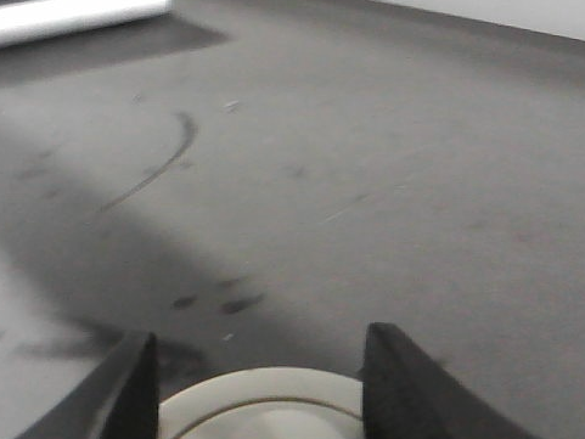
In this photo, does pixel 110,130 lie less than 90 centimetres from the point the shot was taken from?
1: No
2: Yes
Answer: 2: Yes
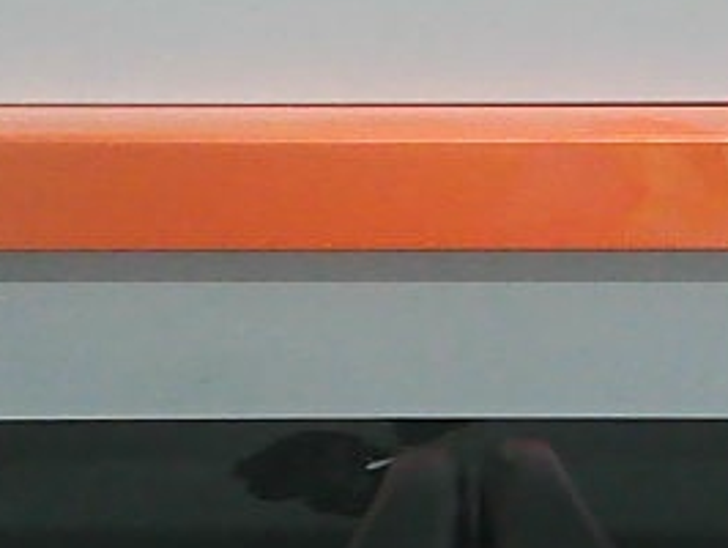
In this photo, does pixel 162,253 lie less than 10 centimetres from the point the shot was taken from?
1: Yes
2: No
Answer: 2: No
